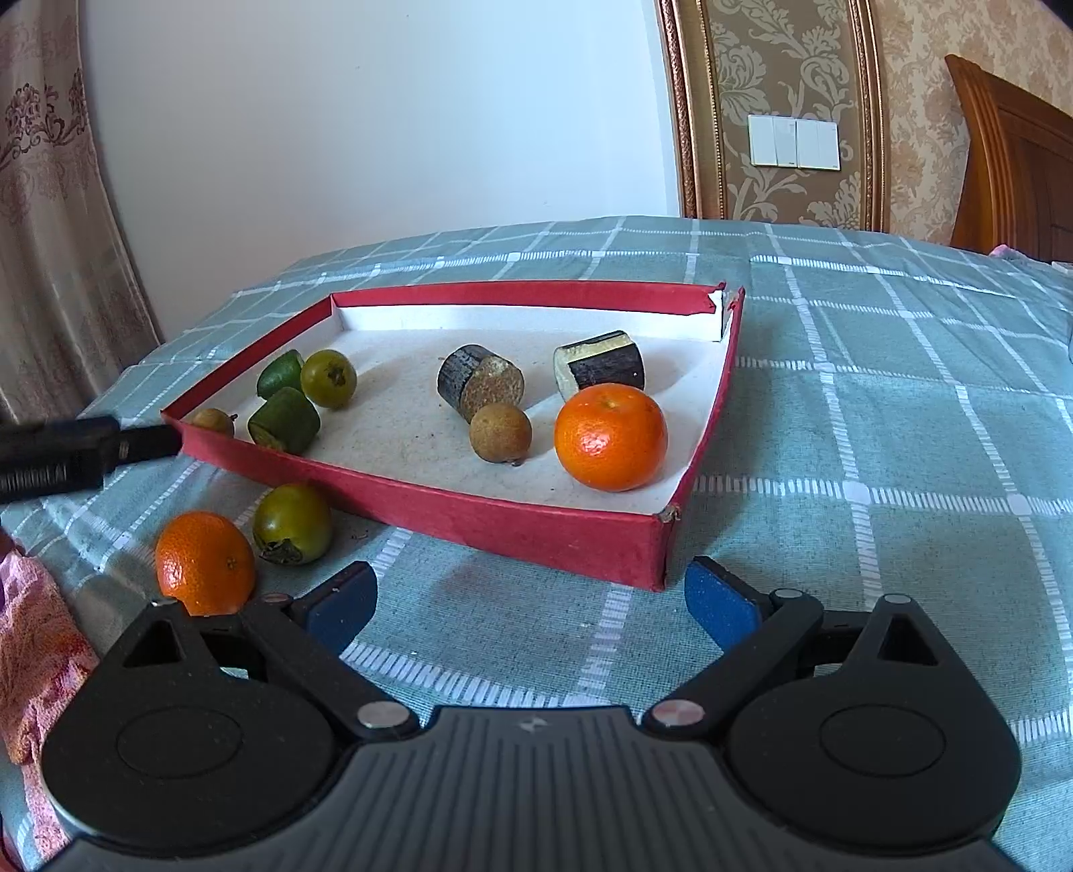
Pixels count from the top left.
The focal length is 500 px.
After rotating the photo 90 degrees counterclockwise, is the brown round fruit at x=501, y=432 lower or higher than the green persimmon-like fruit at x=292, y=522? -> Higher.
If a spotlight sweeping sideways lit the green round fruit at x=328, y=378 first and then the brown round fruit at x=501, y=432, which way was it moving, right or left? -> Right.
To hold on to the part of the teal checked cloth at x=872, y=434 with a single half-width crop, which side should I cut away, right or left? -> Left.
